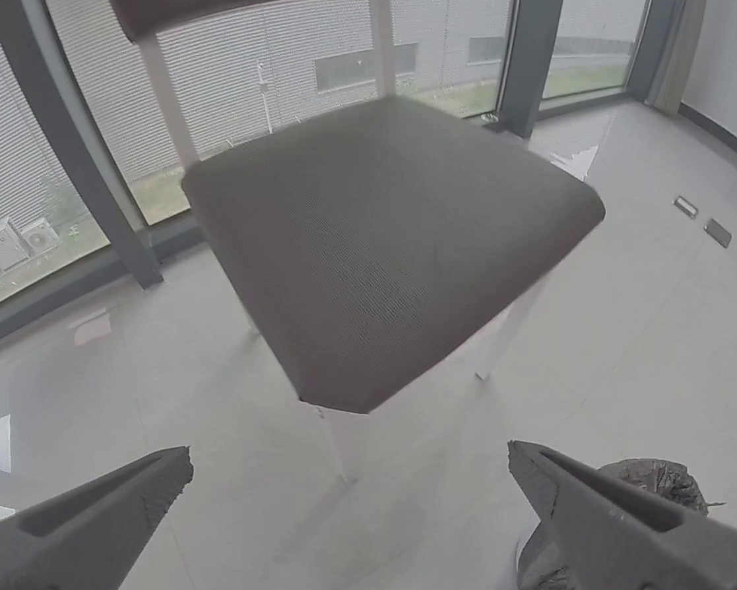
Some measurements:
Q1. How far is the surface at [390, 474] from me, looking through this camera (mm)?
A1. Estimated at 564 mm.

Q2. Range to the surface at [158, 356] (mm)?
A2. 682 mm.

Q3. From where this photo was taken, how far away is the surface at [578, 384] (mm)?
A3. Its depth is about 666 mm.

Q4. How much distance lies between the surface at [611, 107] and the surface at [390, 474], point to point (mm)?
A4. I get 2316 mm.

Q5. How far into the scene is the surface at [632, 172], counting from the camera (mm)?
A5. Maybe 1204 mm.

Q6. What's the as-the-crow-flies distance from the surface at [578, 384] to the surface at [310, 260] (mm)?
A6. Roughly 679 mm.

